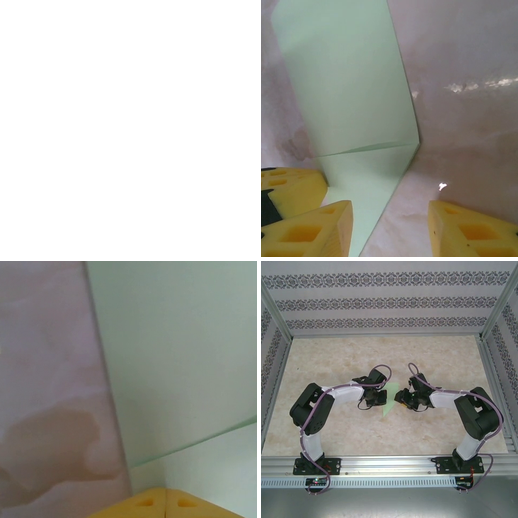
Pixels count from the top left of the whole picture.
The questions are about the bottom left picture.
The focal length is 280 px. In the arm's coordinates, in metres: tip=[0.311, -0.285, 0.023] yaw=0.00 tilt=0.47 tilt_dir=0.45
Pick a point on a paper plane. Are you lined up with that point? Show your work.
Paper plane: pixel (225, 349)
Spot straight below the gripper: (158, 493)
Gap right in the picture ≈ 0.024 m
Gap up in the picture ≈ 0.050 m
Picture right, in the arm's axes = (cos(yaw), sin(yaw)) = (cos(0.00), sin(0.00)) = (1.000, 0.000)
Picture up, in the arm's axes = (-sin(yaw), cos(yaw)) = (0.000, 1.000)
Move = gap right · picture right + gap up · picture up = 0.024 · (1.000, 0.000) + 0.050 · (0.000, 1.000) = (0.024, 0.050) m
Goal = tip + move = (0.311, -0.285) + (0.024, 0.050) = (0.335, -0.235) m
Length of the move = √(0.024² + 0.050²) = 0.055 m
Lined up (within 0.02 m)? 0.055 ≥ 0.02, so no
